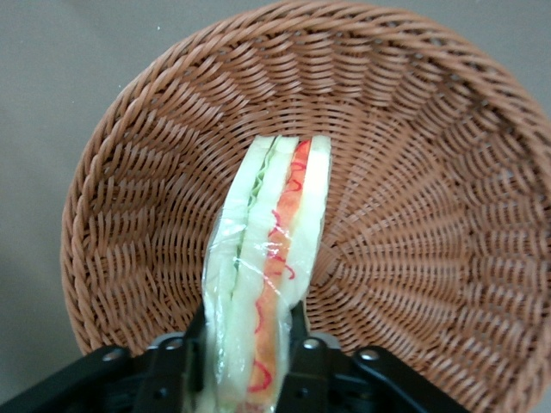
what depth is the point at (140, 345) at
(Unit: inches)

8.6 in

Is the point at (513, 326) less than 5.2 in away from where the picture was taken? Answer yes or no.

no

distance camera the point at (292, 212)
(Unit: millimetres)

173 mm

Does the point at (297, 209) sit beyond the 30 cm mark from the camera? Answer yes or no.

no

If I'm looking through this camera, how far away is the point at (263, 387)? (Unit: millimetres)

136 mm

